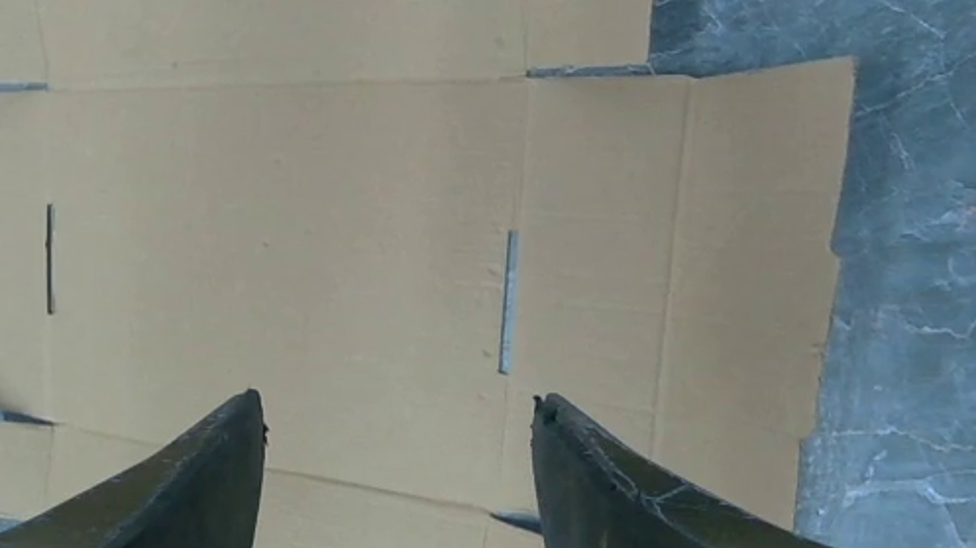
lateral correction for the cardboard at 293,10	Left
tool tip to the cardboard at 293,10 along axis	9 inches
